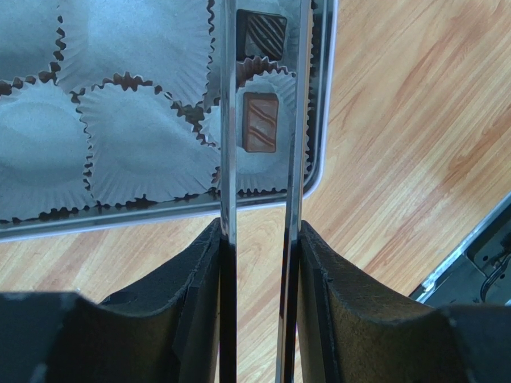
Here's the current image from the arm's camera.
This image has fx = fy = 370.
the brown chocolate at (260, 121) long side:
3.5 centimetres
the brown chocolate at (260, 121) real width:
2.0 centimetres
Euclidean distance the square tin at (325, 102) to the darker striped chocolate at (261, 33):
5.1 centimetres
